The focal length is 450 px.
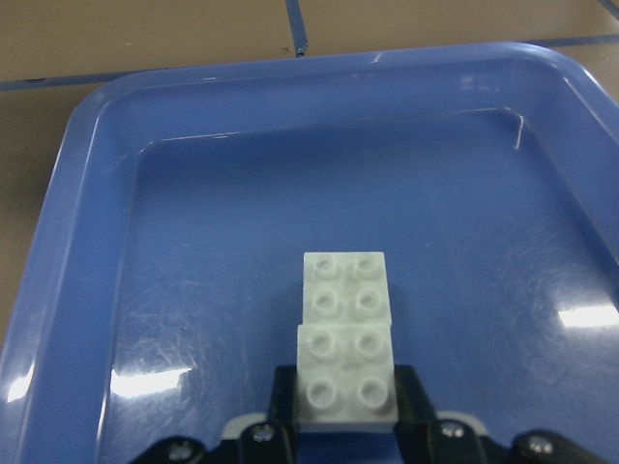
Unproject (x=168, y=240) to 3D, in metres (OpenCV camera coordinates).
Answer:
(-0.068, 0.005, 0.208)

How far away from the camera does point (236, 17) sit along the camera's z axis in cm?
33.9

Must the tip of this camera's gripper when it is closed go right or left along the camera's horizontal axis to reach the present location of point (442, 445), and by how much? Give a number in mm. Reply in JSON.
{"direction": "right", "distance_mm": 19}

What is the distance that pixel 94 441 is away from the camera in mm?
154

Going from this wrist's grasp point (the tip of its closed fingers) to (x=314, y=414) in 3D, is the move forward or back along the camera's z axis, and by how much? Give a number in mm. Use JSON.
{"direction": "back", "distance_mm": 25}

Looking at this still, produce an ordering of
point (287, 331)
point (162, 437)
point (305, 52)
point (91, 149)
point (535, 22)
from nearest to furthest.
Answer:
point (162, 437) → point (287, 331) → point (91, 149) → point (305, 52) → point (535, 22)

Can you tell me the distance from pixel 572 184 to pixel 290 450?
0.635 feet

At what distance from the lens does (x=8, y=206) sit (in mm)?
225

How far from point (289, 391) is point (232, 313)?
5.8 cm

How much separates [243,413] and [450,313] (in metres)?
0.090

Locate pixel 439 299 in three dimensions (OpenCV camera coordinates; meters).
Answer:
(0.052, 0.029, 0.187)

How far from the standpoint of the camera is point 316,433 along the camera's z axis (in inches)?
6.11

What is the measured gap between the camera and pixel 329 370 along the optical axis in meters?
0.143

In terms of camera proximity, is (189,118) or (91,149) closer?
(91,149)

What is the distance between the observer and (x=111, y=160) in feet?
0.734

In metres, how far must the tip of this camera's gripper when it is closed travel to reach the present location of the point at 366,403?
0.028

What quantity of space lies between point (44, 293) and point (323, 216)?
0.391 ft

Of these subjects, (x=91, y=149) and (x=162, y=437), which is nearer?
(x=162, y=437)

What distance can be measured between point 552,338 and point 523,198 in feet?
0.243

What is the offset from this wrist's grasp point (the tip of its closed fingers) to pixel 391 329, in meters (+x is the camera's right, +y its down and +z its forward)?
(0.020, -0.020, 0.020)

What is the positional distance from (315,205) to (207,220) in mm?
53

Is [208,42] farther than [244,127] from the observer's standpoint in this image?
Yes

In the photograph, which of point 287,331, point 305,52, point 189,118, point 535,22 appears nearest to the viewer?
point 287,331

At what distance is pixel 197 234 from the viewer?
0.690ft

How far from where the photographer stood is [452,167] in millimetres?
235

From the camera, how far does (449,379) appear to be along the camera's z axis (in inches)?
6.55

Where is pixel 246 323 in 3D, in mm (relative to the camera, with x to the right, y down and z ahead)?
(-28, 38, 182)
